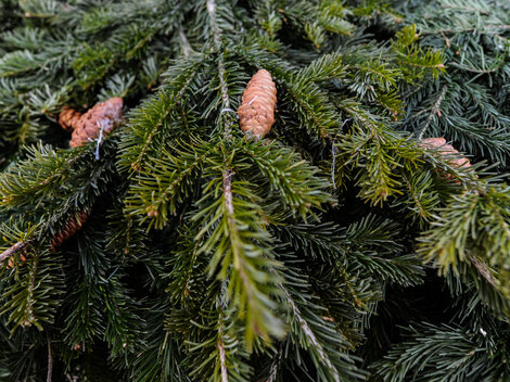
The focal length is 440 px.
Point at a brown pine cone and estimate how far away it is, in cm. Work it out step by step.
Pixel: (60, 234)
Edge pixels: (9, 267), (90, 212)
Apparent span = sqrt((90 - 9)**2 + (267 - 212)**2) = 98 px
Actual span ~ 8.9 cm
Distance = focal length * actual span / apparent span = 440 * 8.9 / 98 = 40.0 cm
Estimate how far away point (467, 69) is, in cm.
46.6
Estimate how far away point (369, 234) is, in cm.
37.4
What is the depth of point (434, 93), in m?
0.46
